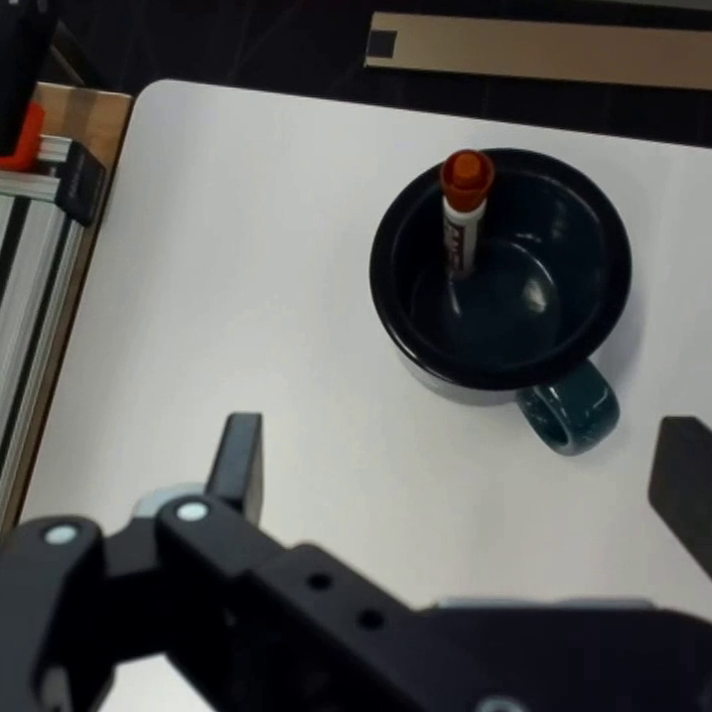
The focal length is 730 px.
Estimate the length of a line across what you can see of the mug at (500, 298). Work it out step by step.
Physical size ≈ 9.9 cm
Edges: (370, 287), (623, 309)
Size in pixels = √((623 − 370)² + (309 − 287)²) = 254 px
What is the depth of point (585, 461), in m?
0.367
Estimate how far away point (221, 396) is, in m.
0.398
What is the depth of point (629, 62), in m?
1.233
